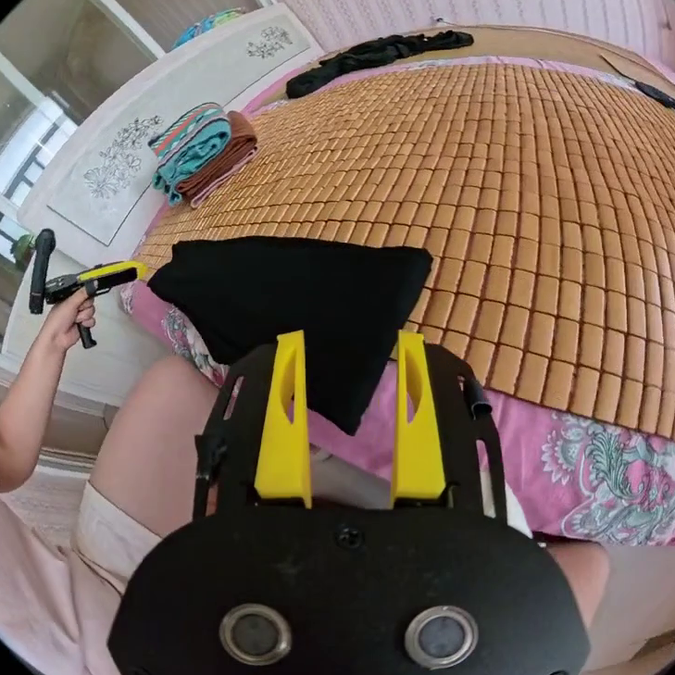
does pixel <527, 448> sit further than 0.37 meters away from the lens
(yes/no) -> no
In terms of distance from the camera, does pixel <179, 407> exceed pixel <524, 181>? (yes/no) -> yes
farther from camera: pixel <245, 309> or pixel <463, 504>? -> pixel <245, 309>
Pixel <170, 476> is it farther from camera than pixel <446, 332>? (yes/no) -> yes
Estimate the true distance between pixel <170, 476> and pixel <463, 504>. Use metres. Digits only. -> 0.337
